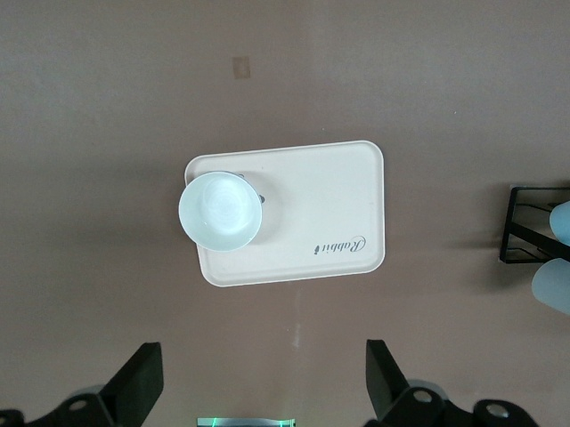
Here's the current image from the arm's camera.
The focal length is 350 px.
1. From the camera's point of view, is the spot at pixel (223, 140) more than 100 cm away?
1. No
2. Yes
1
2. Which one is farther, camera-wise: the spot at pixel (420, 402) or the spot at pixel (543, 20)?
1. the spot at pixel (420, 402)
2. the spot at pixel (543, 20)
2
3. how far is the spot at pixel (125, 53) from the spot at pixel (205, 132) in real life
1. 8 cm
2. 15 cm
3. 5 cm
2
